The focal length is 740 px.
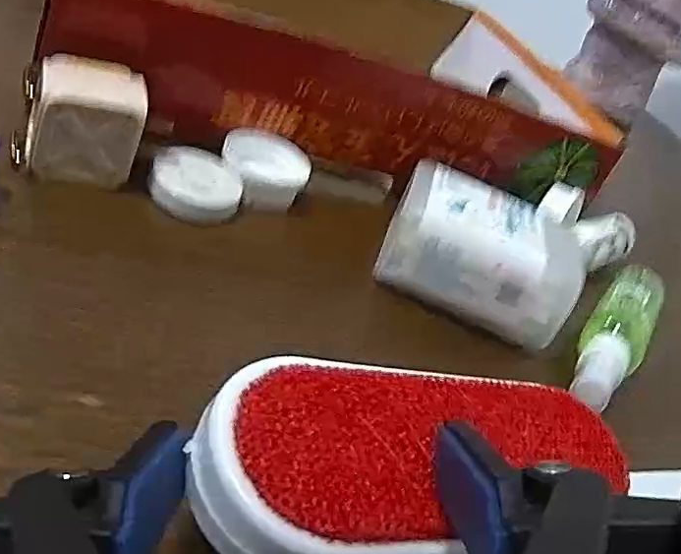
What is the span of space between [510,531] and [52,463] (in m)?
0.129

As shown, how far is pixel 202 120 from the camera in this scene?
0.334 meters

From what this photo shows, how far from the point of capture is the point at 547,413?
0.606ft

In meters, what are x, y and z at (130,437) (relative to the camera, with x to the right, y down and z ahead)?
(-0.060, 0.046, 0.200)

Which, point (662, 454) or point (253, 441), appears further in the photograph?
point (662, 454)

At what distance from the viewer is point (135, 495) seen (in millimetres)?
106

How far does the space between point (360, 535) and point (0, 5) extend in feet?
1.284

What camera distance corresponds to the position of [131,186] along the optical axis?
29.7cm

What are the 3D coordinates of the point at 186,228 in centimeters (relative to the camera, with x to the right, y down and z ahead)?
(-6.2, -1.9, 29.0)

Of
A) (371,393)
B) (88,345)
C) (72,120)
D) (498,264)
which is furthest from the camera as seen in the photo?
(498,264)

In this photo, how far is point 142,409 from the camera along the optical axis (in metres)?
0.209

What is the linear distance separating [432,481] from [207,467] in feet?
0.156

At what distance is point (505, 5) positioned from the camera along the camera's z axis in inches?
56.85

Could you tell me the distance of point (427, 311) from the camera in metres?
0.315

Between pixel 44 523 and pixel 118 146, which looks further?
pixel 118 146

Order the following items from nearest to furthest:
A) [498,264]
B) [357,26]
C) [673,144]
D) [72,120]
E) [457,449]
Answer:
[457,449] < [72,120] < [498,264] < [357,26] < [673,144]

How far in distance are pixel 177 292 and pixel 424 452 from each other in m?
0.129

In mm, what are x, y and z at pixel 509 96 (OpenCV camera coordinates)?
(125, -132, 520)

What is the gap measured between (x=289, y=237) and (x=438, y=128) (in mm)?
107

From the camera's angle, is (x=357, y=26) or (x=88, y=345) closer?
(x=88, y=345)

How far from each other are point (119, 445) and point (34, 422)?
0.025 metres

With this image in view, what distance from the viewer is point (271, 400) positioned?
15.4 centimetres

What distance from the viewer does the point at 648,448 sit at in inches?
11.94
